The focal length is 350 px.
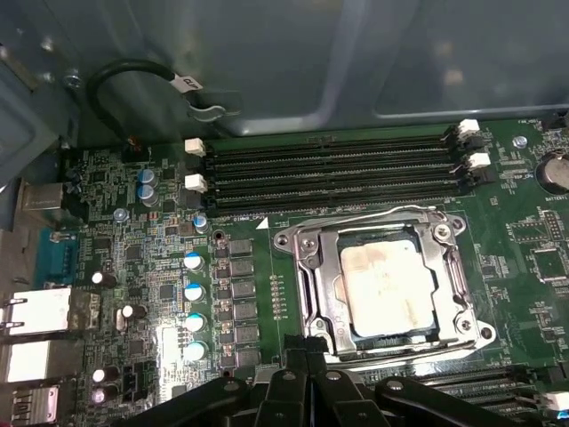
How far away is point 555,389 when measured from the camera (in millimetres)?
152

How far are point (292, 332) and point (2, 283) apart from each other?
0.125 meters

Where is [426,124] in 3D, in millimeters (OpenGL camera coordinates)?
(85, 56, -210)

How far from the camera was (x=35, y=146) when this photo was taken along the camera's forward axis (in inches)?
5.38

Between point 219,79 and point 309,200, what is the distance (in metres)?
0.075

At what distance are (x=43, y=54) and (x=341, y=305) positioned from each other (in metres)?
0.161

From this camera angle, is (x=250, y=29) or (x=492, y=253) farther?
(x=492, y=253)

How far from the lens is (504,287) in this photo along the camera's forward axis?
18.1 cm

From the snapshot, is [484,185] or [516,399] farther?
[484,185]

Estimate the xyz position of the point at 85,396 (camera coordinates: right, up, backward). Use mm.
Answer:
(-89, -80, -156)

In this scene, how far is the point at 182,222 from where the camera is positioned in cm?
18.5

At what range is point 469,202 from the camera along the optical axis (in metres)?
0.196

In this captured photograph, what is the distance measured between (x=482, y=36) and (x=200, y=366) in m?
0.194

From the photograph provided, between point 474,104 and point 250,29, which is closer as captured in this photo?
point 250,29

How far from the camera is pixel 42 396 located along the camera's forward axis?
14.2 cm

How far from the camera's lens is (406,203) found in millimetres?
193

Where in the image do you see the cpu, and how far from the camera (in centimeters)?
(391, 289), 17.0 centimeters

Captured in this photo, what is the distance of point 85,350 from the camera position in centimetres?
16.2
